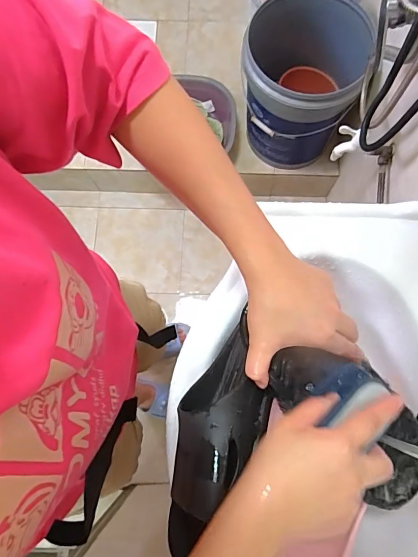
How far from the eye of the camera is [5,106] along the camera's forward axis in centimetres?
20.9

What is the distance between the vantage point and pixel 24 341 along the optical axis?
0.708ft

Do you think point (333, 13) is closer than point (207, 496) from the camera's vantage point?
No

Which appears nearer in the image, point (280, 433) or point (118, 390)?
point (280, 433)

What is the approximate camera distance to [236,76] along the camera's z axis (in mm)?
1291

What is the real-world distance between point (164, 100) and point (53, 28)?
0.078 metres

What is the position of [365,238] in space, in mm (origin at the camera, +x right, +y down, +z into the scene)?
(190, -49, 457)

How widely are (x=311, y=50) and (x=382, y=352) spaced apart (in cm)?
93.9

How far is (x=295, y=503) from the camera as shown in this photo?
0.255 m

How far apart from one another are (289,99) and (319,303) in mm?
703

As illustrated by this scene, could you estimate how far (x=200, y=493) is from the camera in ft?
1.047

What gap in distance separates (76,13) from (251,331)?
0.250m

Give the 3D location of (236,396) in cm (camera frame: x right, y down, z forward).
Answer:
(2.5, 10.5, 34.3)

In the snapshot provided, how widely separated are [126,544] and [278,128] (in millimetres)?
1015

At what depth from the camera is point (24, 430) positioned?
0.238 m

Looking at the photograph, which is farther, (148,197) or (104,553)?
(148,197)

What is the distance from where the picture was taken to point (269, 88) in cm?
87.2

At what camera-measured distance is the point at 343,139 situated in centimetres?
79.1

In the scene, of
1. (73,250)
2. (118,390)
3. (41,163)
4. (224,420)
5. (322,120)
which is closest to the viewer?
(41,163)

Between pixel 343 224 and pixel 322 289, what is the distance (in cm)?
16.3

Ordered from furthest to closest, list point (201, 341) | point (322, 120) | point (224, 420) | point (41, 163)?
point (322, 120) > point (201, 341) > point (224, 420) > point (41, 163)

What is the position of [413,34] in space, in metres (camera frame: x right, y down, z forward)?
(0.299, -0.356, 0.542)

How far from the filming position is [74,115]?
0.243 m
